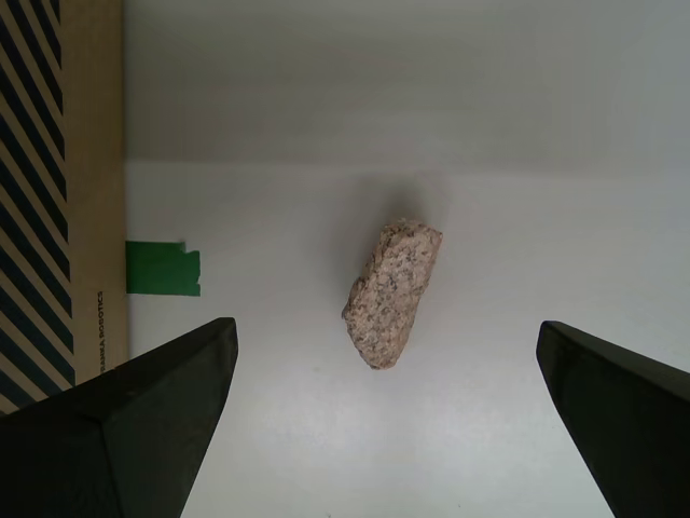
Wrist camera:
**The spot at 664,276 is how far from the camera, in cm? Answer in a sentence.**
The z-distance from the camera to the spot at 664,276 is 18.2 centimetres.

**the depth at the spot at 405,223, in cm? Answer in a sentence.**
In camera coordinates, the spot at 405,223 has a depth of 16.4 centimetres.

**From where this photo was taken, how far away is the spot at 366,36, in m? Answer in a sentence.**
Seen from the camera, the spot at 366,36 lies at a depth of 0.176 metres.

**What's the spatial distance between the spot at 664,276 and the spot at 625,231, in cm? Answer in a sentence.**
The actual distance between the spot at 664,276 and the spot at 625,231 is close to 2.7 centimetres.

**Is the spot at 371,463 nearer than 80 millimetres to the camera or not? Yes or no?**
no

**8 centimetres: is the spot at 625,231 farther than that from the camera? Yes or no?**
yes

